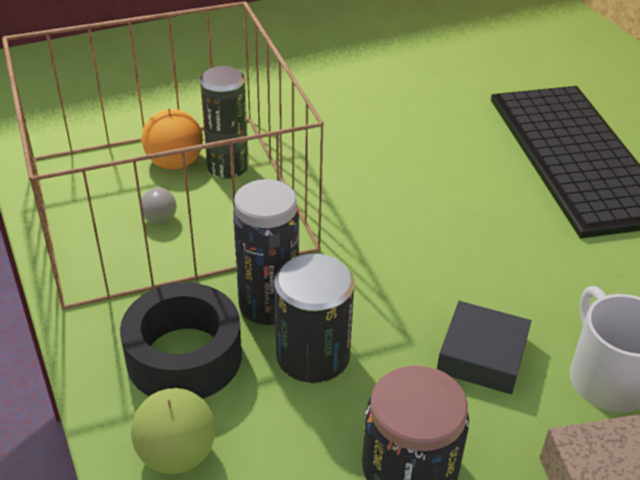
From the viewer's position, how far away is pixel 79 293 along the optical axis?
0.944 meters

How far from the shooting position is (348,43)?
53.61 inches

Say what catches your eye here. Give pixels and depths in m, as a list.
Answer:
- jar (263, 244): 0.833 m

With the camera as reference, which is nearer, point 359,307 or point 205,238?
point 359,307

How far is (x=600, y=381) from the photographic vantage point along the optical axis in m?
0.821

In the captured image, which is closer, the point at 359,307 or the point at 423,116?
the point at 359,307

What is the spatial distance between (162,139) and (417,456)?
53.6 cm

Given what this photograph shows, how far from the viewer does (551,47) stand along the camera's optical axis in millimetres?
1364

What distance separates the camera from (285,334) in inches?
32.38

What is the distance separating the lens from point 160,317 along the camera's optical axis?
88.3 centimetres

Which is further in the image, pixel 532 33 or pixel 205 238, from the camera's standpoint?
pixel 532 33

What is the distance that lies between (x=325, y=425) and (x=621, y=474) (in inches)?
10.31

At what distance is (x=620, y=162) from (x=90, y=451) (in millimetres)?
730

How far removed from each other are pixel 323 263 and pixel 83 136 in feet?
1.603

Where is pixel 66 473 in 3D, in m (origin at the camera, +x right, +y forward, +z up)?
(-0.517, 1.795, -0.476)

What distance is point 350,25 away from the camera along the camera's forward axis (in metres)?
1.405

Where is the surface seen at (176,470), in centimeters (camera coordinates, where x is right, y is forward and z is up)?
(-12.2, 75.1, -19.7)

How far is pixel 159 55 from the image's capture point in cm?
132.4
